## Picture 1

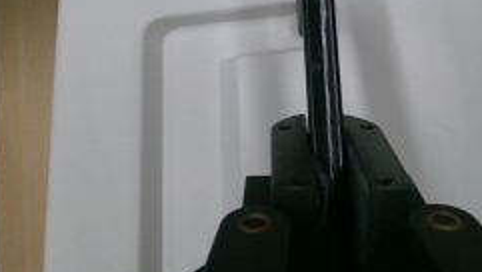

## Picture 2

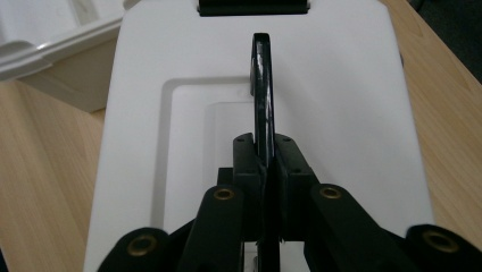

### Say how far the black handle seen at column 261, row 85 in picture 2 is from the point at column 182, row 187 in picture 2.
About 7.4 cm

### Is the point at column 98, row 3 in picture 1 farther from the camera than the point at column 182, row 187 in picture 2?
Yes

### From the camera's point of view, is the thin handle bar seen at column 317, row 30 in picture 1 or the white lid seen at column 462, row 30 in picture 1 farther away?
The white lid

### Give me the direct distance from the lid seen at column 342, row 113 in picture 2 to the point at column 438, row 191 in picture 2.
About 23.5 cm

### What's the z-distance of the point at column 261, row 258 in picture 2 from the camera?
About 8.2 cm

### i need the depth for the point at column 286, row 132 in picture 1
About 10.0 cm

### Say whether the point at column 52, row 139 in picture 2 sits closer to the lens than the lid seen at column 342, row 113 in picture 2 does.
No

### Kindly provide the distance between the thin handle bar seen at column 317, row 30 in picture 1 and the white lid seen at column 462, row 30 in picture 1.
About 6.6 cm

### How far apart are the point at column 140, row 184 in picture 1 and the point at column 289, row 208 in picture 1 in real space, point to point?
About 8.7 cm

